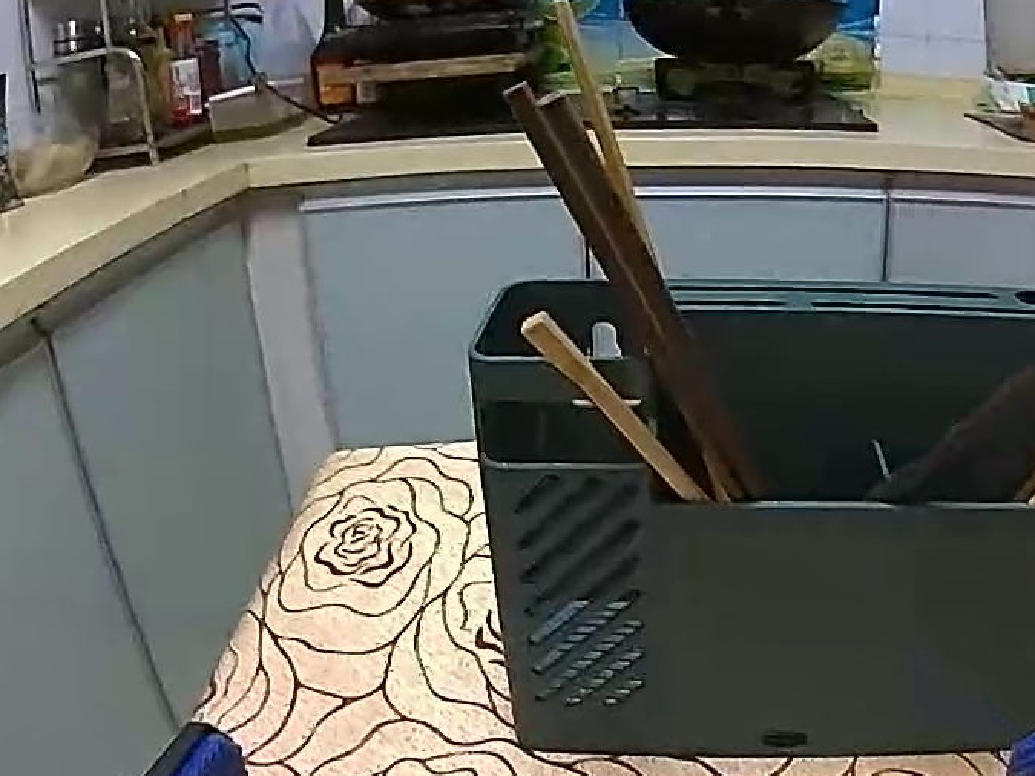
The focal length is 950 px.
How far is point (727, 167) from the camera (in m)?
1.07
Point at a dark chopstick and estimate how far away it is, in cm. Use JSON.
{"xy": [1000, 408], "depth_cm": 26.0}
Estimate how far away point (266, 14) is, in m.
1.45
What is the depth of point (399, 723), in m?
0.37
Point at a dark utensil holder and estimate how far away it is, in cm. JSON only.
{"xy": [830, 623], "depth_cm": 31.5}
